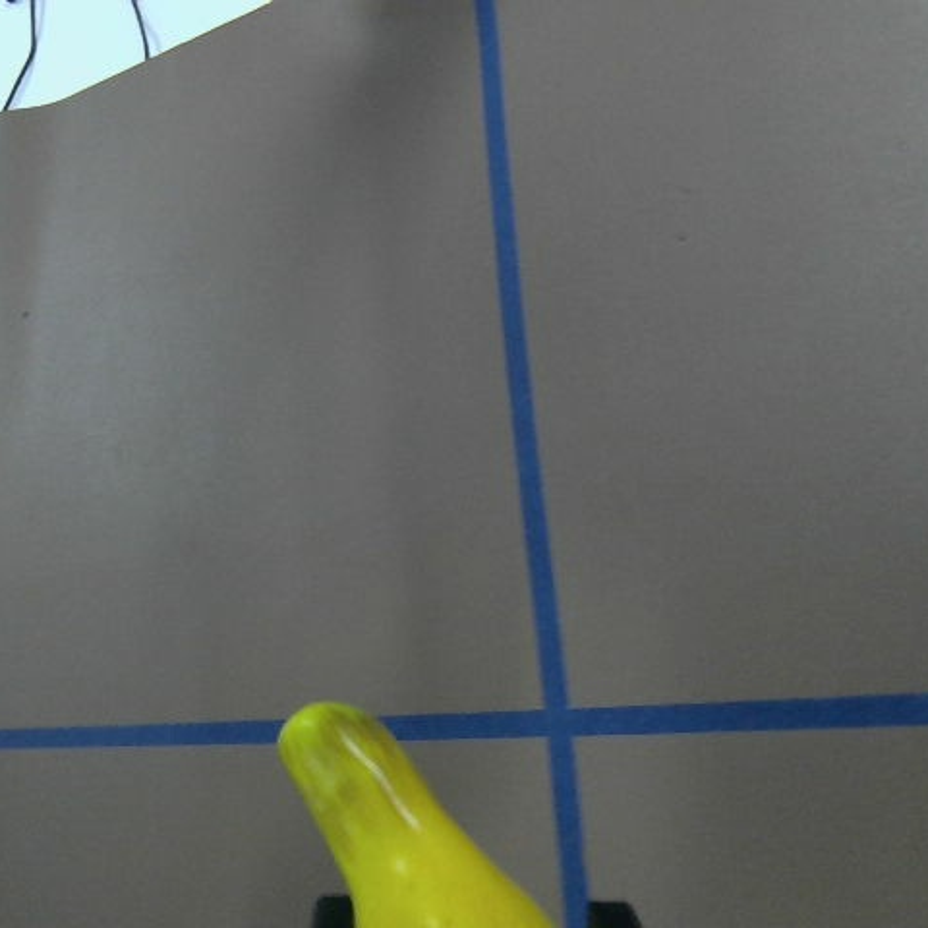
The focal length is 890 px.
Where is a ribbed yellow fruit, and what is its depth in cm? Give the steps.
Position in the image: (416, 870)
Endpoints: (348, 884), (440, 805)
Apparent span = √((440 − 348)² + (884 − 805)²) = 121 px
Real span ≈ 1.8 cm
Distance from the camera = focal length × real span ÷ apparent span = 890 × 1.8 ÷ 121 = 13.2 cm
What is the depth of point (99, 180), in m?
0.54
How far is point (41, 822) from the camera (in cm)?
43.9
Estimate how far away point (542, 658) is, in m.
0.34
